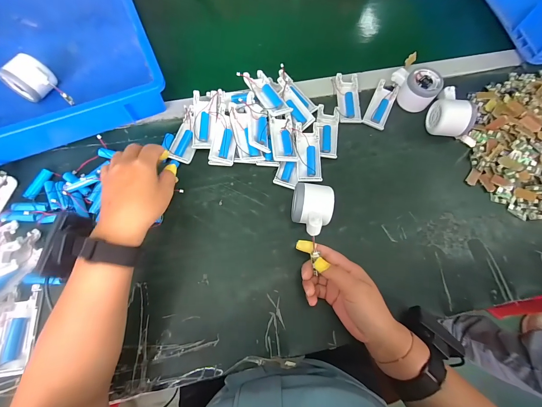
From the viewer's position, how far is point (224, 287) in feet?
1.223

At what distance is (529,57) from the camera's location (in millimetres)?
522

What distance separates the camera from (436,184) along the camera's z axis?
0.437 meters

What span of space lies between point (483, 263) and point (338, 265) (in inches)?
9.56

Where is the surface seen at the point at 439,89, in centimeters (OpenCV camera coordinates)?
(28.6, -19.3, 44.2)

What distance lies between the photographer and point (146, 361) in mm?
336

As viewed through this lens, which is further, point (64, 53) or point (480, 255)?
point (64, 53)

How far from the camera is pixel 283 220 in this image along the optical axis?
1.338 feet

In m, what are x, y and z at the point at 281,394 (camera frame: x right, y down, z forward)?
(0.013, 0.236, 0.322)

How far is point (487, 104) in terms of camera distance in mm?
487

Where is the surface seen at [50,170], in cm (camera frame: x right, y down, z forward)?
(-34.8, -5.2, 41.2)

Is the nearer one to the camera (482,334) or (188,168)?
(188,168)

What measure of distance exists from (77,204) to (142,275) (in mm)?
147

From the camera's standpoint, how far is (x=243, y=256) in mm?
389

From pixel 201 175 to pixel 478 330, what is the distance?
1016 mm

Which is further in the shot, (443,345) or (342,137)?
(342,137)

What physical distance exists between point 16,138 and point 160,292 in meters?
0.337

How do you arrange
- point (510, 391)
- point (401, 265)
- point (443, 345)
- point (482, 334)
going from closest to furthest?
1. point (443, 345)
2. point (401, 265)
3. point (482, 334)
4. point (510, 391)

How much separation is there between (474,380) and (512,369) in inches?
32.74

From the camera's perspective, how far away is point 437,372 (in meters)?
0.302

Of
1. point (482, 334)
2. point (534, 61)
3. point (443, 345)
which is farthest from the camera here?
point (482, 334)

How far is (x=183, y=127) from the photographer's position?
0.445m

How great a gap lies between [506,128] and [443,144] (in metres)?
0.112
